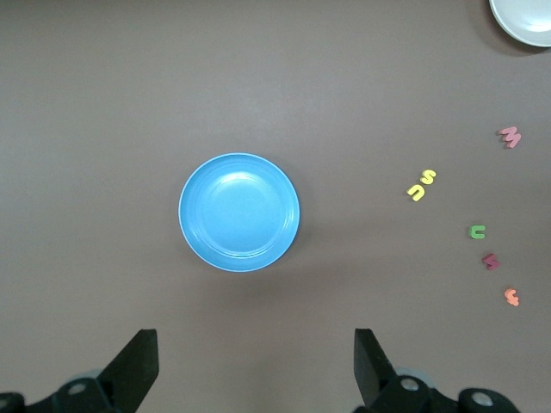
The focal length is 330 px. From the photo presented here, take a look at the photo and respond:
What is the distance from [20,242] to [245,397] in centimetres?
48.6

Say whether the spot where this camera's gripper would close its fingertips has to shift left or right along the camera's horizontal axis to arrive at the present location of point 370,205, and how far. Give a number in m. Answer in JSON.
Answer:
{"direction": "right", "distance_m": 0.168}

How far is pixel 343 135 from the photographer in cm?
55.4

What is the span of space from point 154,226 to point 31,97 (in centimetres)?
28.7

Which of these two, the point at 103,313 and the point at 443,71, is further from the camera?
the point at 103,313

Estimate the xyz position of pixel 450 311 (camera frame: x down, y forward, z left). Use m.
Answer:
(0.184, 0.599, -0.312)

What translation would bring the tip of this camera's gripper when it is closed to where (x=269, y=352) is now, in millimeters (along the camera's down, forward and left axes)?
(196, 441, 6)

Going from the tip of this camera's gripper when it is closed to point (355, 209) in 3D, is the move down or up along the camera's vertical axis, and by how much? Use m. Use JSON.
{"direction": "up", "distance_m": 0.064}

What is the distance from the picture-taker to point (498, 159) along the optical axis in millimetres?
563

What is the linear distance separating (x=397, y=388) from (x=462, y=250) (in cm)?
56.2

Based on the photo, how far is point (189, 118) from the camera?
1.793 ft

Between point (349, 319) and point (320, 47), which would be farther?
point (349, 319)

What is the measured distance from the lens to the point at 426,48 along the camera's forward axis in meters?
0.537

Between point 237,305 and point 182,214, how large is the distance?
0.614 ft

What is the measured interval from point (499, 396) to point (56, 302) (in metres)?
0.680

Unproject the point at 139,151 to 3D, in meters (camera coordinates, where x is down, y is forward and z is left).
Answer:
(-0.097, 0.553, 0.231)

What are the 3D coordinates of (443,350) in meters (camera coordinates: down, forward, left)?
(0.258, 0.609, -0.305)

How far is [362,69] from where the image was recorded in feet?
1.771

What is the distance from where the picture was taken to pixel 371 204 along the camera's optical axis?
570mm

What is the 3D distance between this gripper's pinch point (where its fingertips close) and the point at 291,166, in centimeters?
41.9

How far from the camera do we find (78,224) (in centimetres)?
56.8

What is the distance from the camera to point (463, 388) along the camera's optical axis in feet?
2.031

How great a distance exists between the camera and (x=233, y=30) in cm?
52.9

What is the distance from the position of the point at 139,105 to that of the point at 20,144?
0.211m

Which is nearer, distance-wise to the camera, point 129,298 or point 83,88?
point 83,88
